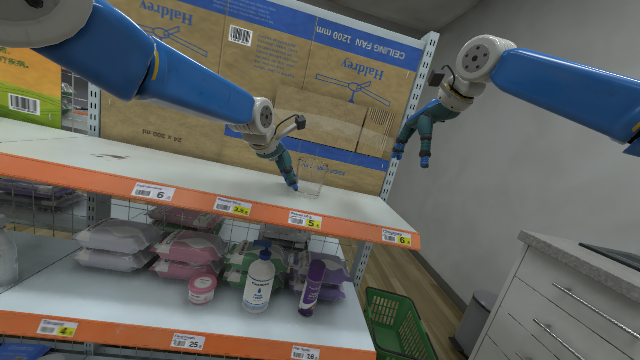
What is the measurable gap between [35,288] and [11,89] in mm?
542

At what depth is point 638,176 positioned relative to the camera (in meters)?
1.035

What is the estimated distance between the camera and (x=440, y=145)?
8.149 ft

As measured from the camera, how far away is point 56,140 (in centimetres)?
55.9

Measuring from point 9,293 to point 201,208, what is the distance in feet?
1.741

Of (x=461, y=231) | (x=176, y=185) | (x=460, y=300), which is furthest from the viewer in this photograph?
(x=461, y=231)

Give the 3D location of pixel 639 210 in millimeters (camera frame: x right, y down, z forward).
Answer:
(1411, 135, 1011)

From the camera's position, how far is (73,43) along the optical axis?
174mm

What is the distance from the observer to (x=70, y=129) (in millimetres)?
719

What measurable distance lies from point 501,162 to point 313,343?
6.136 feet

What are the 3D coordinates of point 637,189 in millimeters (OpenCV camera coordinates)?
(1428, 43, 1030)

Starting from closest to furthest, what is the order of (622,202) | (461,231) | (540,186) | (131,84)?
1. (131,84)
2. (622,202)
3. (540,186)
4. (461,231)

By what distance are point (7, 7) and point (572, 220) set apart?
1.922m

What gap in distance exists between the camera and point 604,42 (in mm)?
1260

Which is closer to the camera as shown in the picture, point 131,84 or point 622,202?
point 131,84

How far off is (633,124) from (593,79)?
6.6 centimetres

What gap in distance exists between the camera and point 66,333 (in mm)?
497

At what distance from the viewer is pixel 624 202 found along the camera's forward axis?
1.061 m

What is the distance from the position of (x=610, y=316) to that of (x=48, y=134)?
159.0 cm

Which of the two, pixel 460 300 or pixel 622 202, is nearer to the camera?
pixel 622 202

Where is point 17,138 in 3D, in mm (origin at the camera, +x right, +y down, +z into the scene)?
(-672, -92, 509)

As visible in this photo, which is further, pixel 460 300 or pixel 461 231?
pixel 461 231

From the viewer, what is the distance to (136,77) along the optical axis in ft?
0.718
